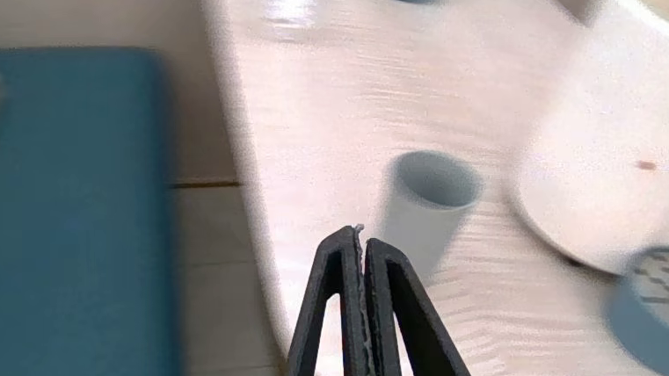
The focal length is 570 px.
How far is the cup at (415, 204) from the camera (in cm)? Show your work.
Actual size ~ 7.1 cm
Edges: (387, 187), (456, 229)
Apparent size = sqrt((456 - 387)**2 + (229 - 187)**2) = 81 px
Depth = focal length * actual size / apparent size = 570 * 7.1 / 81 = 50.0 cm
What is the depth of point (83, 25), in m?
1.321
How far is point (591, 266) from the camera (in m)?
0.586
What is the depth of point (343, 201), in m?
0.628
